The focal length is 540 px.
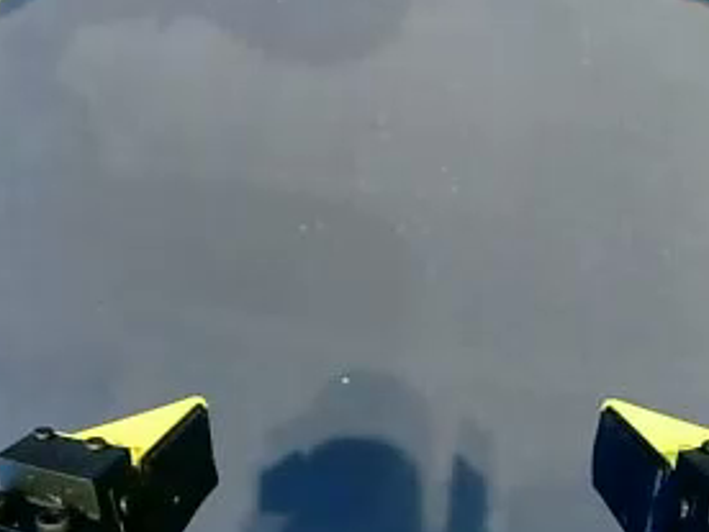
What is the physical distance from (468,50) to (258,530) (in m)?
0.351

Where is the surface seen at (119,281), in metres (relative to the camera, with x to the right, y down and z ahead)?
(-0.153, 0.012, 0.328)

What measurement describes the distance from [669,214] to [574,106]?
0.338 feet

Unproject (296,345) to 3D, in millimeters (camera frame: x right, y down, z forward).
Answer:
(-34, 47, 314)

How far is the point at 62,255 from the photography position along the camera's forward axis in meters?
0.334

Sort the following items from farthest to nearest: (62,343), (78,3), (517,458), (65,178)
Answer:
(78,3)
(65,178)
(62,343)
(517,458)

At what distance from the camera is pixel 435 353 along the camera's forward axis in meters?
0.310

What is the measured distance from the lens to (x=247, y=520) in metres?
0.288

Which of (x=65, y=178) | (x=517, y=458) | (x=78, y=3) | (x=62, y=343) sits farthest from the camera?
(x=78, y=3)

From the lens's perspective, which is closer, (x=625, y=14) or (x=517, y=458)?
(x=517, y=458)

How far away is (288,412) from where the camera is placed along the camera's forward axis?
0.304 metres

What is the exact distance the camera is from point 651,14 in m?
0.374

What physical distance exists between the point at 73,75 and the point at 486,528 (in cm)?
43.5

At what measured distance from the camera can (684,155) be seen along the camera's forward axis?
0.338 m

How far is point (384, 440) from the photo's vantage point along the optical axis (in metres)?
0.298

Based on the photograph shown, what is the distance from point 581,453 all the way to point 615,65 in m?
0.284

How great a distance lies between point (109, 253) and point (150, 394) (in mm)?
96

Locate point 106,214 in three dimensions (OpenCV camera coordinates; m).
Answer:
(-0.170, -0.031, 0.341)

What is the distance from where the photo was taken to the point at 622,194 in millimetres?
331

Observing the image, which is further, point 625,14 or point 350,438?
point 625,14

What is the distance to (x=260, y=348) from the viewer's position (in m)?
0.315

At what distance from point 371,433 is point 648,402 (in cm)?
17.2

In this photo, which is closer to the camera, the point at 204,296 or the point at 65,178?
the point at 204,296
